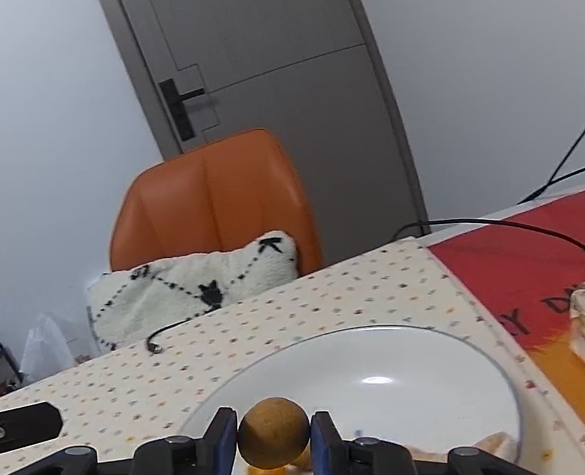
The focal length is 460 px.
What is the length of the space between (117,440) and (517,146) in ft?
3.553

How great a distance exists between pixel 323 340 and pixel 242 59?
1508mm

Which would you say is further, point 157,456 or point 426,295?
point 426,295

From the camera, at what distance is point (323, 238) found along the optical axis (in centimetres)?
185.5

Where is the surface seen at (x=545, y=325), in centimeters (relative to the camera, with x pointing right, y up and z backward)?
(19.9, -6.2, -31.7)

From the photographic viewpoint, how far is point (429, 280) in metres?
0.433

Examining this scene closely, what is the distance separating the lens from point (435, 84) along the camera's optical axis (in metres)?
1.354

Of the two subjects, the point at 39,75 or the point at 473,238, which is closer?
the point at 473,238

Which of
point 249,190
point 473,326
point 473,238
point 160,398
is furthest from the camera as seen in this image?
point 249,190

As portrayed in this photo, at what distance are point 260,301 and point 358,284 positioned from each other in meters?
0.119

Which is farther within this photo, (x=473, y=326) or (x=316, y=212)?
(x=316, y=212)

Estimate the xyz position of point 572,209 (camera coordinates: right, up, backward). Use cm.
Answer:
(33.4, 4.6, -47.9)

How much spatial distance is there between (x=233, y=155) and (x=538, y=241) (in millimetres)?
667

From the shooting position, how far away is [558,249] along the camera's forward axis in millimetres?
407

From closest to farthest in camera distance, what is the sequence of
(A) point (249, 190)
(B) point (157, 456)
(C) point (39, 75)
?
(B) point (157, 456) → (A) point (249, 190) → (C) point (39, 75)

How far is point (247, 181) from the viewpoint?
0.931 meters

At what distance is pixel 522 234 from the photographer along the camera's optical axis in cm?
46.2

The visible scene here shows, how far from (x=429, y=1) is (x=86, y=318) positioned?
169.9cm

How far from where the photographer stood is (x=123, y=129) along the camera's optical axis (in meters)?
1.630

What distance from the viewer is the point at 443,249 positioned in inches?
19.28

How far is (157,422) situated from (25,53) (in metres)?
1.694

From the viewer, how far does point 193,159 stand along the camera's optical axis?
1018 millimetres

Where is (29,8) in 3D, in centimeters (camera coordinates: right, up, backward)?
(-99.3, 94.1, -142.8)
